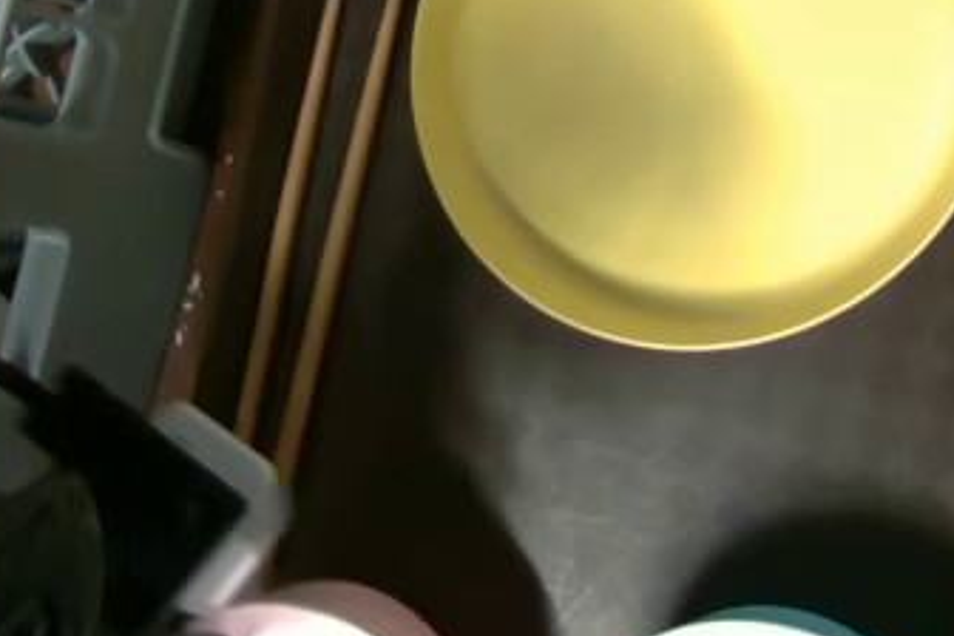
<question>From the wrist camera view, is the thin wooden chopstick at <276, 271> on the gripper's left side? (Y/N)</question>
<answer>Y</answer>
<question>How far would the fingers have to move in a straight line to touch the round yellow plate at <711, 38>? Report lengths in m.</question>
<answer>0.23 metres</answer>
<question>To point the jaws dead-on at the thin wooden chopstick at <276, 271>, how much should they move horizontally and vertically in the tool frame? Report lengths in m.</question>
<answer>left: 0.10 metres and down: 0.09 metres</answer>
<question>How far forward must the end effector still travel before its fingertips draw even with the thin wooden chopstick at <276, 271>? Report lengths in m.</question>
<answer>0.24 metres</answer>
